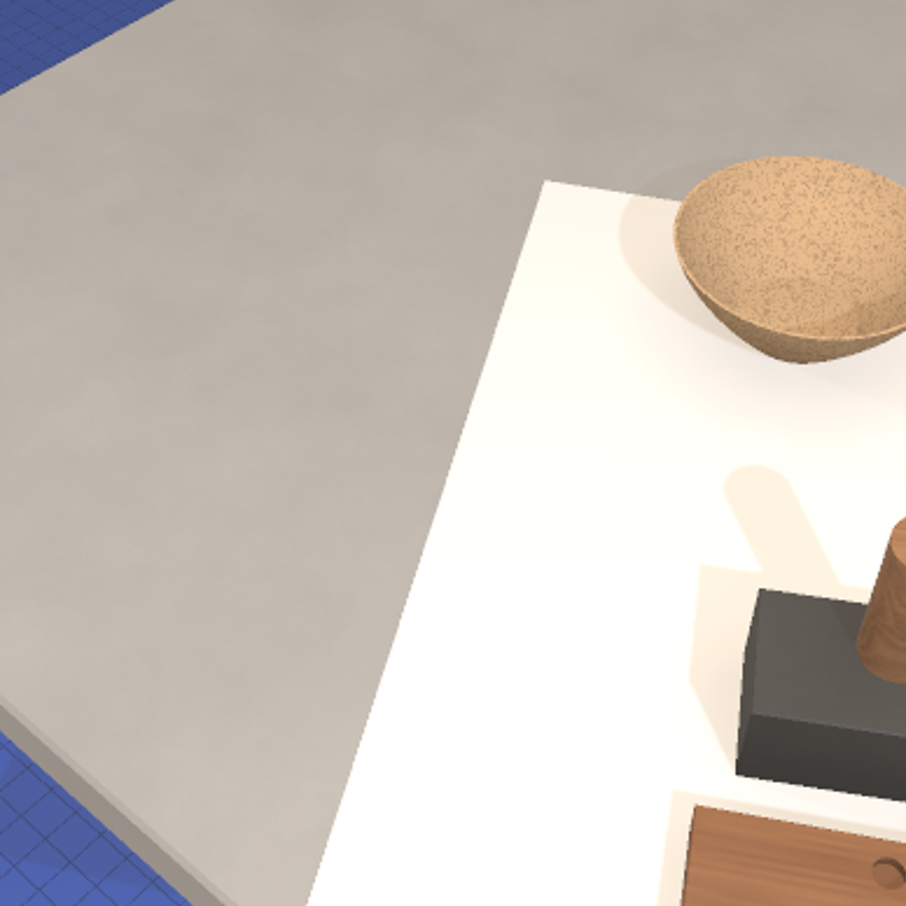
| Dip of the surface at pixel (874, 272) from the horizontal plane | 51 deg |
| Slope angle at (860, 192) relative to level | 62 deg |
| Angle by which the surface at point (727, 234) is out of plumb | 37 deg |
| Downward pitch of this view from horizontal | 49 deg |
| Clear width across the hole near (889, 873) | 0.01 metres |
